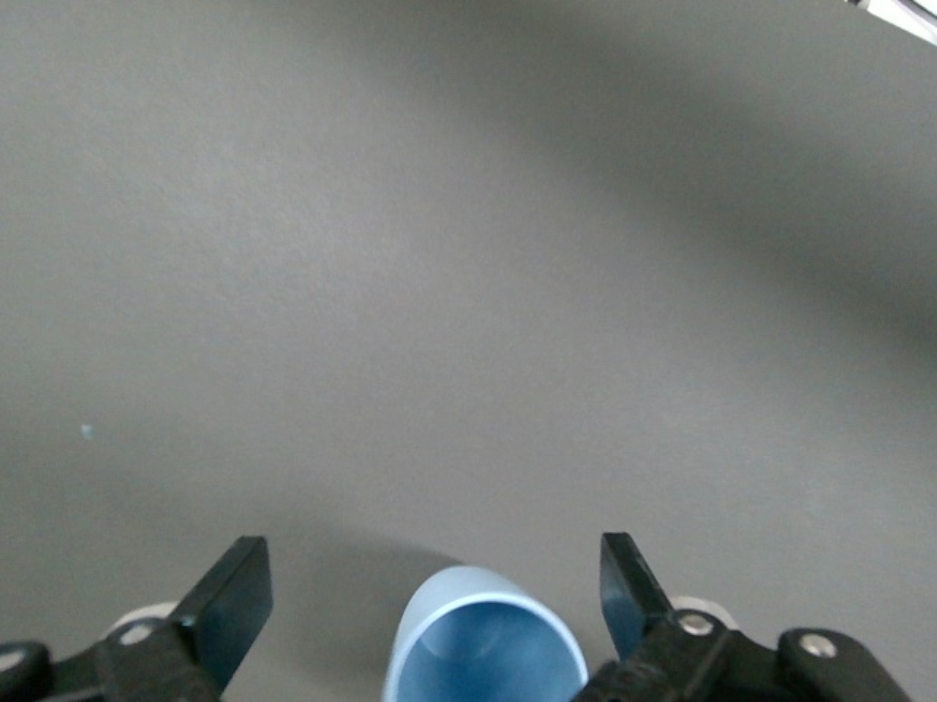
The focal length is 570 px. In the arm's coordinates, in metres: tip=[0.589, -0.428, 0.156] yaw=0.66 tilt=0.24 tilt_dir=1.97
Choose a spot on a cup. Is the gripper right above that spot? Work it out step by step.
Cup: at (486, 650)
Where the gripper would land: (438, 508)
Error right in the picture: about 0.025 m
Error up in the picture: about -0.077 m
Picture right, in the arm's axes = (cos(yaw), sin(yaw)) = (cos(0.66), sin(0.66)) = (0.790, 0.613)
Picture up, in the arm's axes = (-sin(yaw), cos(yaw)) = (-0.613, 0.790)
Move = error right * picture right + error up * picture up = 0.025 * (0.790, 0.613) + (-0.077) * (-0.613, 0.790) = (0.067, -0.046) m
Target = tip + move = (0.589, -0.428) + (0.067, -0.046) = (0.656, -0.474) m
Length of the move = sqrt(0.067^2 + (-0.046)^2) = 0.081 m
Lined up (within 0.02 m)? 0.081 >= 0.02, so no
